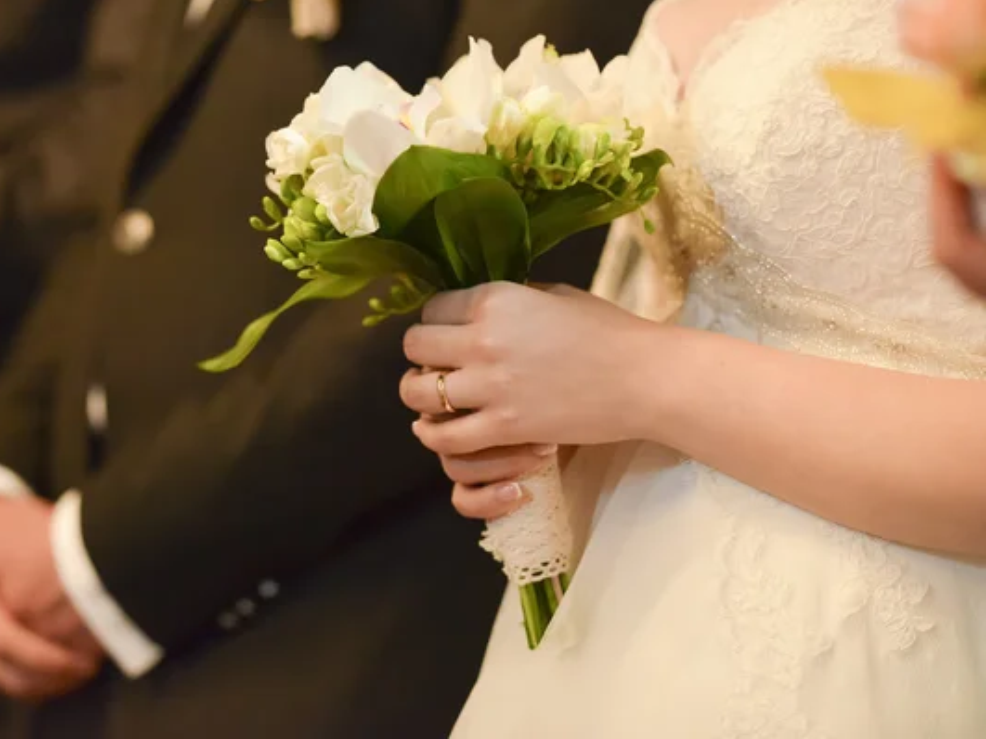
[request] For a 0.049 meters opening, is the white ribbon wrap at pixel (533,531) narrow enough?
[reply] Yes
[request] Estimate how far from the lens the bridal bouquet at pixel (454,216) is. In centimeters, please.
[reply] 70.1 centimeters
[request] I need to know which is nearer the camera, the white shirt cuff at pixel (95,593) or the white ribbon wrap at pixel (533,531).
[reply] The white ribbon wrap
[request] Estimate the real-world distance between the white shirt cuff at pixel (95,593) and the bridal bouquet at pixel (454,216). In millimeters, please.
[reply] 349 millimeters
